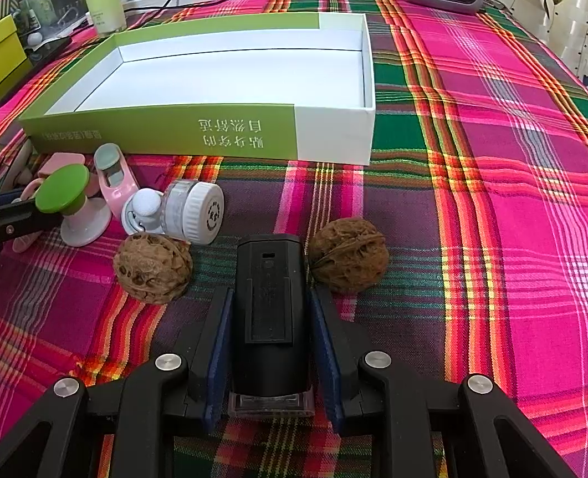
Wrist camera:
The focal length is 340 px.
(1) what is the distance from camera to the spot at pixel (x=26, y=297) minus the distance to the black rectangular block @ (x=269, y=310)
Report lengths in metres.
Solution: 0.027 m
(2) what is the distance from camera to the spot at pixel (x=516, y=75) minus the distance to the spot at pixel (x=382, y=329)
Report lengths in metres.
Solution: 0.109 m
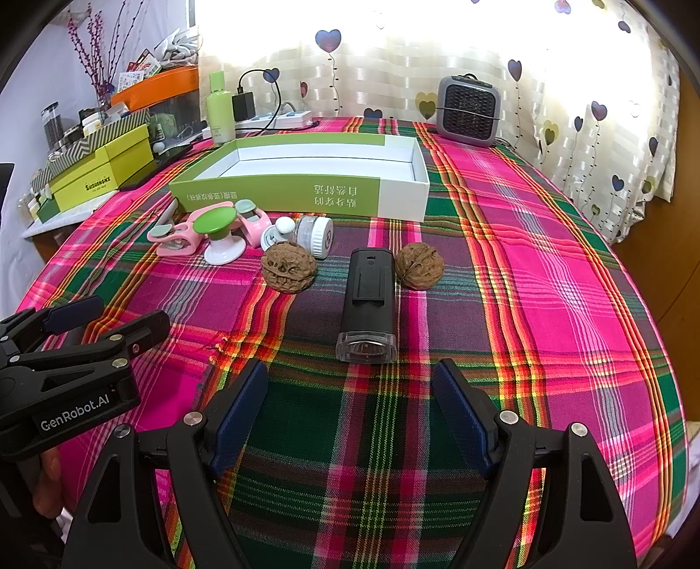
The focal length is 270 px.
(3) what is the distance from camera to the grey heater @ (x=468, y=107) minus the distance to the spot at pixel (x=471, y=333)
Report lengths in metres.
Solution: 0.223 m
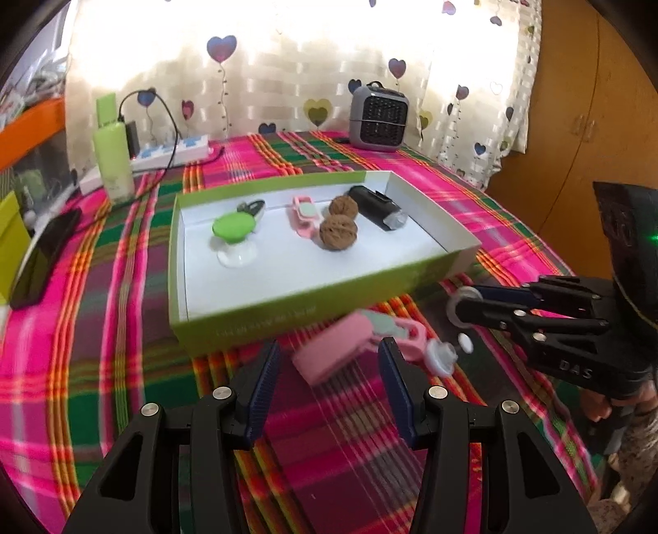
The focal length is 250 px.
(4) what is the distance from camera to the spot at pixel (x=426, y=230) minus the distance to the spot at pixel (x=250, y=325)
Report lengths in metres.
Solution: 0.122 m
